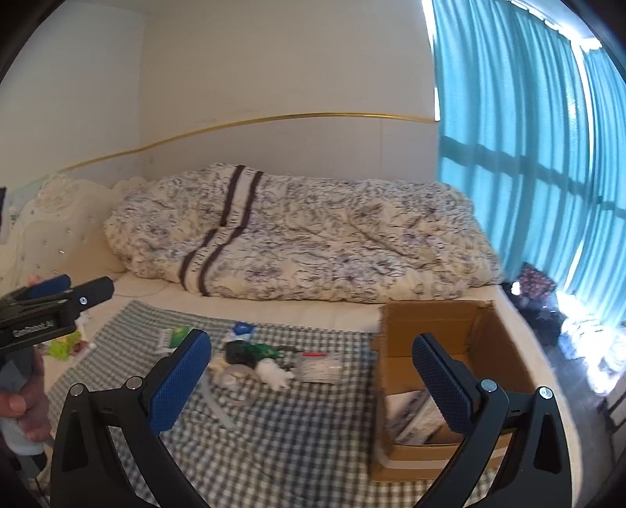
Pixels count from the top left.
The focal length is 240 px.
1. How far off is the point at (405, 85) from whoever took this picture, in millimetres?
981mm
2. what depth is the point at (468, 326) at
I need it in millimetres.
397mm
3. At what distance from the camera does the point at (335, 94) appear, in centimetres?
108.0cm
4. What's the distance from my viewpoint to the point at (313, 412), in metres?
0.372m
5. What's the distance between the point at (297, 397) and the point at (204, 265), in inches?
21.6in
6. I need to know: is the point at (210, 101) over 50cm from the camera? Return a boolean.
true
